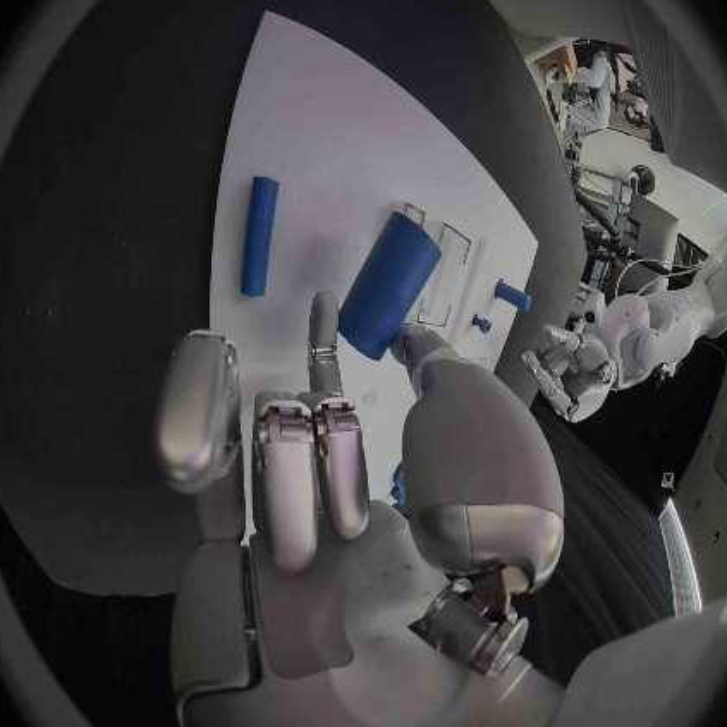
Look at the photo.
Prompt: Estimate, in the real 3D scene, the distance from the spot at pixel (x=487, y=143) to the spot at pixel (x=445, y=246).
A: 7.9 cm
B: 11.2 cm
Response: B: 11.2 cm

Prompt: Estimate, in the real 3D scene, the distance from the spot at pixel (x=183, y=220) to the spot at pixel (x=519, y=153).
A: 32.7 cm
B: 18.2 cm
C: 10.1 cm
Response: A: 32.7 cm

Prompt: Estimate, in the real 3D scene, the distance from the spot at pixel (x=425, y=296) to the spot at pixel (x=260, y=246).
A: 12.7 cm
B: 39.4 cm
C: 7.2 cm
D: 22.4 cm
Response: A: 12.7 cm

Prompt: Work out how far the spot at pixel (x=183, y=220) is from the camera's viewpoint.
A: 9.4 cm
B: 4.7 cm
Response: A: 9.4 cm

Prompt: What distance separates the spot at pixel (x=519, y=153) from the camera?
A: 29.5 cm
B: 19.2 cm
Response: B: 19.2 cm

Prompt: From this vantage point, how far off is the spot at pixel (x=445, y=246)?
A: 28.3 cm
B: 16.3 cm
C: 9.5 cm
D: 5.5 cm
Response: B: 16.3 cm

Prompt: Find the depth of the spot at pixel (x=425, y=296).
A: 8.2 cm
B: 18.0 cm
C: 12.2 cm
D: 26.6 cm
Response: B: 18.0 cm

